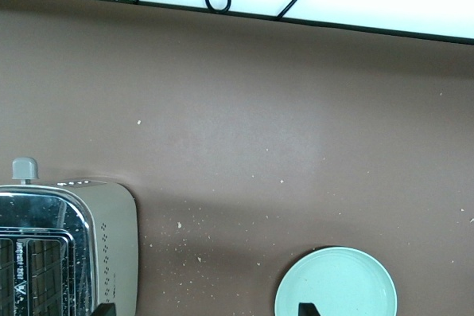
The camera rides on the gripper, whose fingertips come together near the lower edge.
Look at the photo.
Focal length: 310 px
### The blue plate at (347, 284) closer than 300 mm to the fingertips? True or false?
false

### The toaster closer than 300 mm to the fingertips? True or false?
true

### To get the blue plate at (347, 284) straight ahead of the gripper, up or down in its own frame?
down

